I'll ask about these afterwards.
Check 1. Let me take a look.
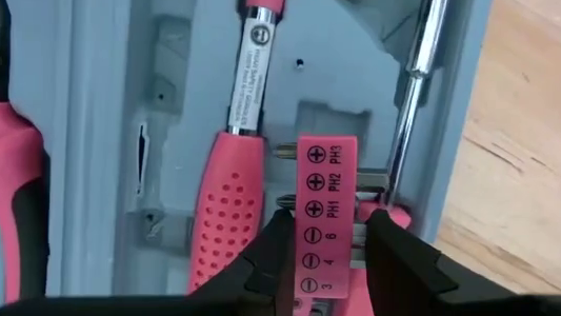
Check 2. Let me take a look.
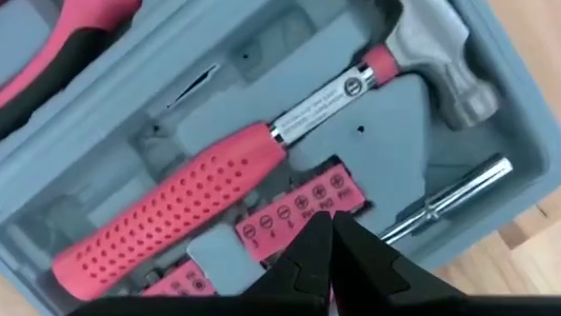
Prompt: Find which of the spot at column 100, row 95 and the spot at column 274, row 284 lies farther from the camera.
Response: spot at column 100, row 95

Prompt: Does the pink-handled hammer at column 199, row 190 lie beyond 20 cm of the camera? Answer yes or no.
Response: No

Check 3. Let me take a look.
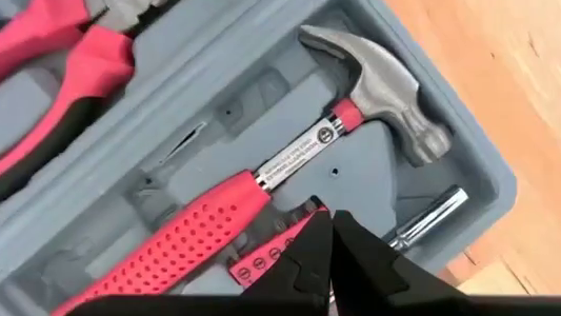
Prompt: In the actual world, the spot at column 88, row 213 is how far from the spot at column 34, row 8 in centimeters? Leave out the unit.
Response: 8.3

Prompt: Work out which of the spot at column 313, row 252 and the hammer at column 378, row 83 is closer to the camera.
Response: spot at column 313, row 252

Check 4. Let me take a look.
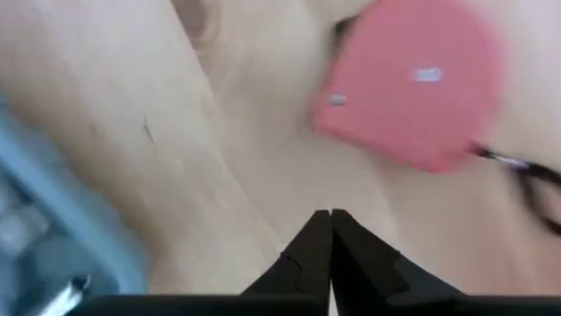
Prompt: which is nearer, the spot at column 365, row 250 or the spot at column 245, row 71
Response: spot at column 365, row 250

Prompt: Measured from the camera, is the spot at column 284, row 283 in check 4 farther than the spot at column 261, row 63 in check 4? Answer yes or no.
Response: No

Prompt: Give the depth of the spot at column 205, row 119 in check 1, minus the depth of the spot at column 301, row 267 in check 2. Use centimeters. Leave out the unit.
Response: 5.2

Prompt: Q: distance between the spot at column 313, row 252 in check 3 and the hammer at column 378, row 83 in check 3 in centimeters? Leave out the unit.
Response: 8.6

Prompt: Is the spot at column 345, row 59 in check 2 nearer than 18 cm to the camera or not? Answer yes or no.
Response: Yes

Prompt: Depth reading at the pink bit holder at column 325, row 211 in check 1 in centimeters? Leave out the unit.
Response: 10.1

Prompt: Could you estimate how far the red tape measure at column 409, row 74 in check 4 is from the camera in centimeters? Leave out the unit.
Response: 11.3

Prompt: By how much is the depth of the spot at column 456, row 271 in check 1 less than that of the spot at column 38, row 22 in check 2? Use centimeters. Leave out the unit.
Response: 5.9

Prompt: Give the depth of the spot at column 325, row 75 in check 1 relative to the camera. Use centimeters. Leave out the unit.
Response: 11.6

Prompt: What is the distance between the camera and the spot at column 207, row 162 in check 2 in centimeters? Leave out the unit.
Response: 12.6

